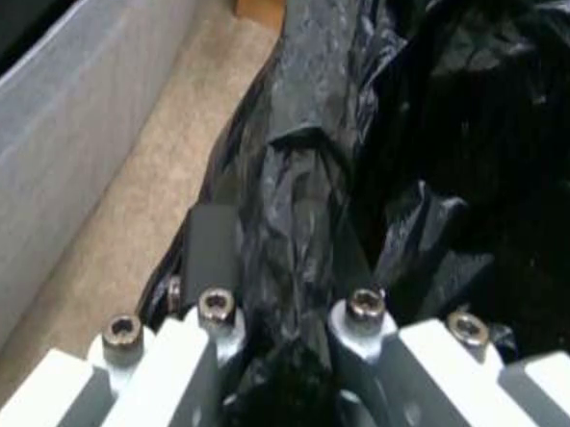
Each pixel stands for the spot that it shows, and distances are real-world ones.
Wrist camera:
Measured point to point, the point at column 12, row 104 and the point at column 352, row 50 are 0.325 metres apart.
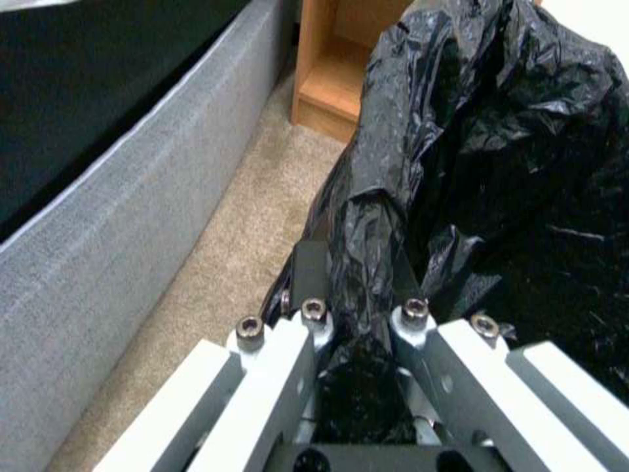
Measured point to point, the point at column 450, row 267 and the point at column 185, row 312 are 0.381 metres apart.
